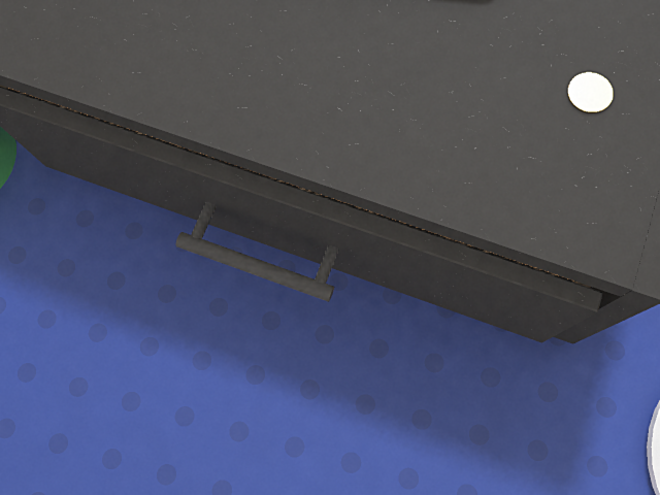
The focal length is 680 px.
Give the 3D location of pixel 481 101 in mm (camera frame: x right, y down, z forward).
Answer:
(87, -84, 395)

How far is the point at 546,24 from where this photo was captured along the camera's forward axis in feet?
1.335

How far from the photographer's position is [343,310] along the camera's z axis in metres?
0.525

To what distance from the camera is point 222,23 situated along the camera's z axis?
16.37 inches

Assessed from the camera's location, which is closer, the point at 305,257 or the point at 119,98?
the point at 119,98

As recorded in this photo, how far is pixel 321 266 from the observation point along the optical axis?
1.477 feet

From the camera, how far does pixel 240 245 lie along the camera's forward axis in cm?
54.3

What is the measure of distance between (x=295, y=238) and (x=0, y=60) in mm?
214

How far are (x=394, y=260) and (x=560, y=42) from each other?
162 millimetres

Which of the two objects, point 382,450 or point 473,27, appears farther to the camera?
point 382,450

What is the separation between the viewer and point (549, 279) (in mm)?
384

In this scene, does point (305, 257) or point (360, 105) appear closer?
point (360, 105)

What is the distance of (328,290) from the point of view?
44.3cm

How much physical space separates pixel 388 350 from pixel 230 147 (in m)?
0.208

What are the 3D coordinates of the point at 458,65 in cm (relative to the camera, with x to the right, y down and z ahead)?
(7.5, -10.7, 40.2)

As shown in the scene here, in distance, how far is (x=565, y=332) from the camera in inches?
19.23

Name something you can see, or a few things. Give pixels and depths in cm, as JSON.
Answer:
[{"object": "coin", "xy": [590, 93], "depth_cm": 39.1}]

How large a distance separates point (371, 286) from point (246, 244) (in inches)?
4.09
